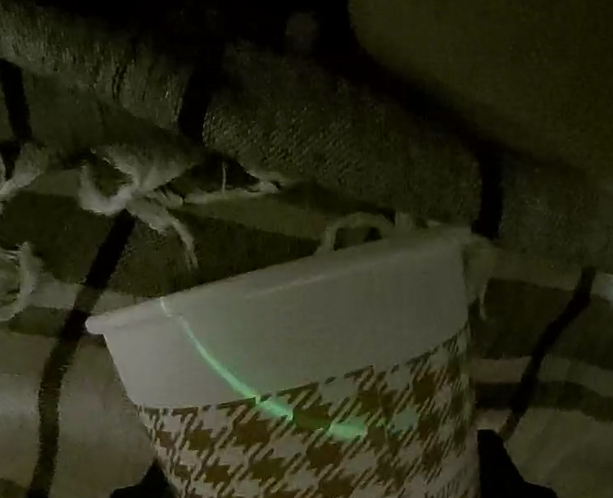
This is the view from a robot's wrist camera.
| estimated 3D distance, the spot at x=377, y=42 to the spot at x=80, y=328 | 98 mm |
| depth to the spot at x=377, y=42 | 95 mm |
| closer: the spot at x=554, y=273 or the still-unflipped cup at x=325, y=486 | the still-unflipped cup at x=325, y=486 |
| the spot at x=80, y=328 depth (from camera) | 120 mm |
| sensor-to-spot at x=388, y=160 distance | 105 mm |
